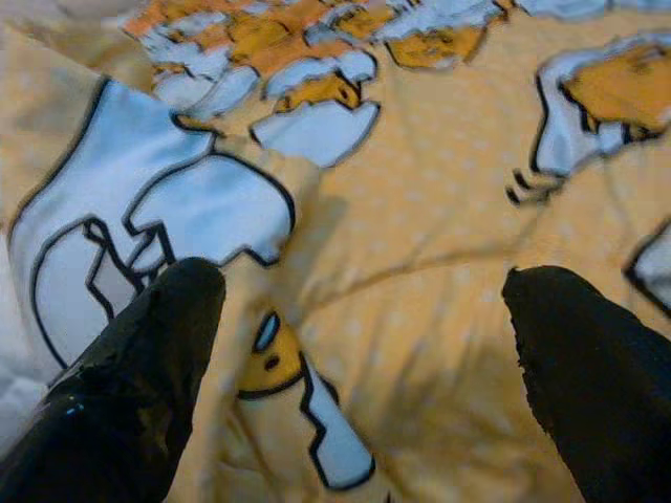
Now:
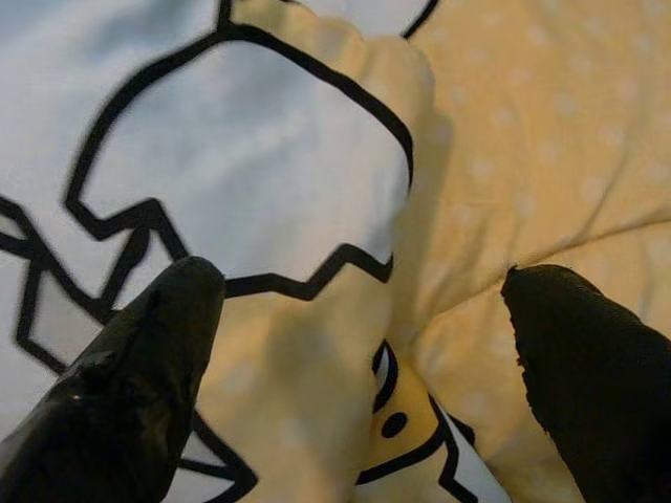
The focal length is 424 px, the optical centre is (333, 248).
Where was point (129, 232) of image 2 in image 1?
[145, 232]
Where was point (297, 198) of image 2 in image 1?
[228, 226]
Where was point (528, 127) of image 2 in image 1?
[389, 206]
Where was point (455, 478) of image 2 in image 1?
[310, 406]
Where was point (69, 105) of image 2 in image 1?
[135, 181]
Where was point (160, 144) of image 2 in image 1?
[170, 198]
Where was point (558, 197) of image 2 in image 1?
[397, 243]
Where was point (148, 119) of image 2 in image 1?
[166, 188]
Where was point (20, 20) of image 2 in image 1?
[125, 149]
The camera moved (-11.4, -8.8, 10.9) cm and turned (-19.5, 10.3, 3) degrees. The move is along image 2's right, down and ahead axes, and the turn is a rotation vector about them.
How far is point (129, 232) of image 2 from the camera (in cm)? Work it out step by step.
In image 1: (145, 232)
Lens distortion: small
With the camera's turn undone = (145, 232) rotated by (19.5, -10.3, -3) degrees = (20, 83)
Shift in y = 83 - 232 = -149 px
Pixels from centre = 83 - 248 = -165 px
Depth = (focal length * move down - pixels from centre * move ahead) / shift = (424 * (-8.8) - (-165) * 10.9) / (-149) = (-3731.2 - (-1798.5)) / (-149) = -1932.7 / (-149) = 13.0 cm
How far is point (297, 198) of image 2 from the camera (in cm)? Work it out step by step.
In image 1: (228, 226)
Lens distortion: small
With the camera's turn undone = (228, 226) rotated by (19.5, -10.3, -3) degrees = (124, 74)
Shift in x = 124 - 297 = -173 px
Pixels from centre = 124 - 333 = -209 px
Depth = (focal length * move right - pixels from centre * move ahead) / shift = (424 * (-11.4) - (-209) * 10.9) / (-173) = (-4833.6 - (-2278.1)) / (-173) = -2555.5 / (-173) = 14.8 cm
